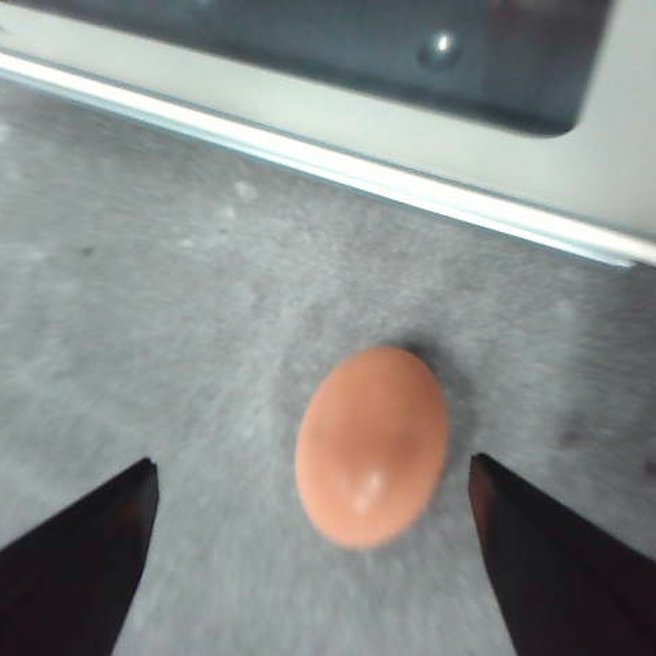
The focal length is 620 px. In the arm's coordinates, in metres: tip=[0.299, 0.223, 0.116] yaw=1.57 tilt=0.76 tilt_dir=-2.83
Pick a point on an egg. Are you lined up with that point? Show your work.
Egg: at (371, 445)
Spot straight below the gripper: (365, 496)
Gap right in the picture ≈ 0.002 m
Gap up in the picture ≈ 0.014 m
Picture right, in the arm's axes = (cos(yaw), sin(yaw)) = (cos(1.57), sin(1.57)) = (0.001, 1.000)
Picture up, in the arm's axes = (-sin(yaw), cos(yaw)) = (-1.000, 0.001)
Move = gap right × picture right + gap up × picture up = 0.002 × (0.001, 1.000) + 0.014 × (-1.000, 0.001) = (-0.014, 0.002) m
Goal = tip + move = (0.299, 0.223) + (-0.014, 0.002) = (0.285, 0.225) m
Length of the move = √((-0.014)² + 0.002²) = 0.014 m
Lined up (within 0.02 m)? 0.014 < 0.02, so yes
